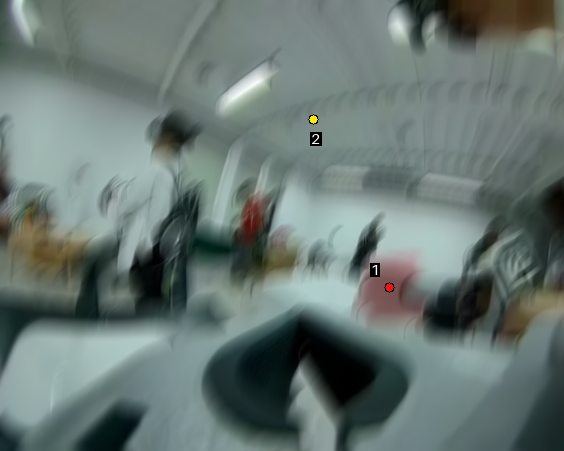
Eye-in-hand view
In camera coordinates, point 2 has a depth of two hundred twenty-nine centimetres.
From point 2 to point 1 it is two hundred seventy-one centimetres.
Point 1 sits twenty-two centimetres from the camera.
